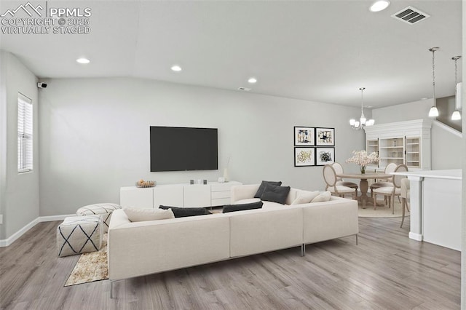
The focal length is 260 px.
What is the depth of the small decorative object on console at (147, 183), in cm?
505.9
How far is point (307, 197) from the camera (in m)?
3.49
